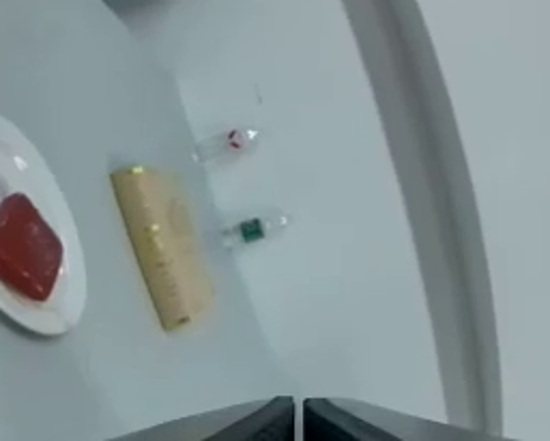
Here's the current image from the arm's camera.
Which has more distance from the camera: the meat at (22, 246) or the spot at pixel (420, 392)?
the spot at pixel (420, 392)
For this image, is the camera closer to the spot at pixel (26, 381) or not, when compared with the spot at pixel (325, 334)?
yes
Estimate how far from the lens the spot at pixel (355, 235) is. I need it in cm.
about 100 cm
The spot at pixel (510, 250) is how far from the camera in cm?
about 85 cm
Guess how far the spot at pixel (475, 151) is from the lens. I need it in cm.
about 82 cm
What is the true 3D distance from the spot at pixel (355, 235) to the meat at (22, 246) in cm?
about 91 cm
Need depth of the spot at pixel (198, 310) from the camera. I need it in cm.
about 44 cm
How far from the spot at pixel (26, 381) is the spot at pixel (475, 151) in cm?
about 103 cm
